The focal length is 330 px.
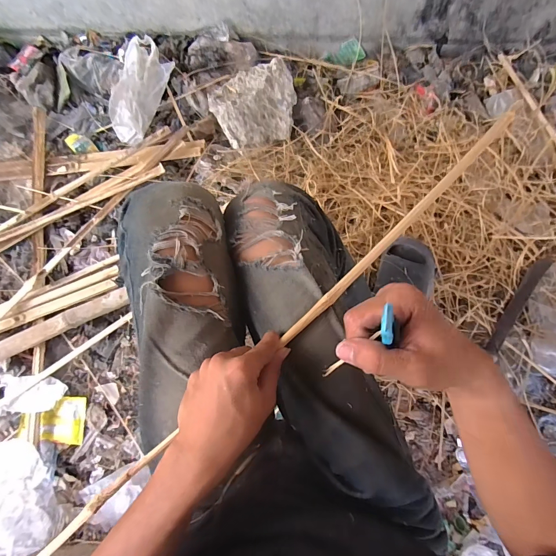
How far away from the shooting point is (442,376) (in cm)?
24.1

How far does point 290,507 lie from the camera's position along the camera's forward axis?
1.169ft

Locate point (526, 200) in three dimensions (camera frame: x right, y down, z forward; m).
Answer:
(0.619, -0.191, 0.808)

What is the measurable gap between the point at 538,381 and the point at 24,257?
48.97 inches

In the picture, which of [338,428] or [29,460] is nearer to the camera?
[338,428]

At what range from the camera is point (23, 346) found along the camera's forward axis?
2.416 ft

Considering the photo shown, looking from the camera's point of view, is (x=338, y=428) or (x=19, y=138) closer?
(x=338, y=428)

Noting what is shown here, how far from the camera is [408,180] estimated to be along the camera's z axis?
0.794m

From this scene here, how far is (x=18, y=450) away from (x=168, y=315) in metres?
0.675

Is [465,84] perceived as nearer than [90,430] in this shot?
No

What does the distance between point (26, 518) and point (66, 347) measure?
355 millimetres

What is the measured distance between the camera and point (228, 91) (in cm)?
84.5

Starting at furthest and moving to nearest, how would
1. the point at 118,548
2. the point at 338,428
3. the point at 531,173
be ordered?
1. the point at 531,173
2. the point at 338,428
3. the point at 118,548

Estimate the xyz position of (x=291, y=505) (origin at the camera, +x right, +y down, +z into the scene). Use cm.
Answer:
(1.6, 25.1, 35.8)

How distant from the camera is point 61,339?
0.790 m

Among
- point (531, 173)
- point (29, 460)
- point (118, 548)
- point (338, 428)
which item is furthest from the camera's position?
point (531, 173)

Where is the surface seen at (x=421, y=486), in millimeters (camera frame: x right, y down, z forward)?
(163, 238, 367)

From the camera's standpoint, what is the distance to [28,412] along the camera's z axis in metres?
0.734

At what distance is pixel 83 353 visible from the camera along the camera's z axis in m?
0.775

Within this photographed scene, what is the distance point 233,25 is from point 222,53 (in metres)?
0.069

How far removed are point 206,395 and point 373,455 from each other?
0.196 m

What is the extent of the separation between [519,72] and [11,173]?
4.575 ft

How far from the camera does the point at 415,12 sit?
2.710 ft
